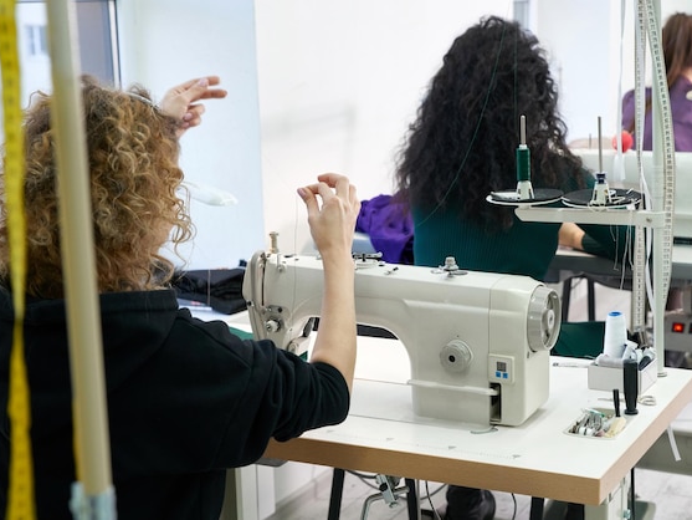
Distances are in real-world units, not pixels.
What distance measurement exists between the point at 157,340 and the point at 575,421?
2.51ft

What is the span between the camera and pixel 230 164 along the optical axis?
2.79 m

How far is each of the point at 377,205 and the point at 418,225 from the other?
24.1 inches

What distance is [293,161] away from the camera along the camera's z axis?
288 cm

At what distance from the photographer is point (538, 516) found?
6.75ft

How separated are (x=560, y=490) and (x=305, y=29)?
1.80 m

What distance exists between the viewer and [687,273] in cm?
303

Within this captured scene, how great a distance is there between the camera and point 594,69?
5.26 m

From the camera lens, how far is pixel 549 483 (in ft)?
4.82

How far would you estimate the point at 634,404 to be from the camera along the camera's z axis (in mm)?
1707

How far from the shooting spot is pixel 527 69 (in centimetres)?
248

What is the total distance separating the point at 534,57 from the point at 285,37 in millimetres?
709

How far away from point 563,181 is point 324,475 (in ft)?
4.23

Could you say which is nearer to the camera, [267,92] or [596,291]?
[267,92]

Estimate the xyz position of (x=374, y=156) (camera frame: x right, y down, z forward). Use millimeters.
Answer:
(93, -339, 3336)

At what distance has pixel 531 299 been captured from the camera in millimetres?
1624

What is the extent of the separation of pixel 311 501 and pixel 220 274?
2.73 feet

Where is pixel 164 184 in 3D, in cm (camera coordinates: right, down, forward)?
(-24, -10, 134)

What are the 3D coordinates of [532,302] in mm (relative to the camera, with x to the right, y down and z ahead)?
(296, 68, 1624)

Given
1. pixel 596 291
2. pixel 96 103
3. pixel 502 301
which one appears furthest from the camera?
pixel 596 291

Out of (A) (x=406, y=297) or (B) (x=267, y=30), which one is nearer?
(A) (x=406, y=297)

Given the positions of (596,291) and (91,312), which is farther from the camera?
(596,291)

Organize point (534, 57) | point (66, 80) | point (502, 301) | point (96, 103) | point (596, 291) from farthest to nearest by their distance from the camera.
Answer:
point (596, 291) → point (534, 57) → point (502, 301) → point (96, 103) → point (66, 80)
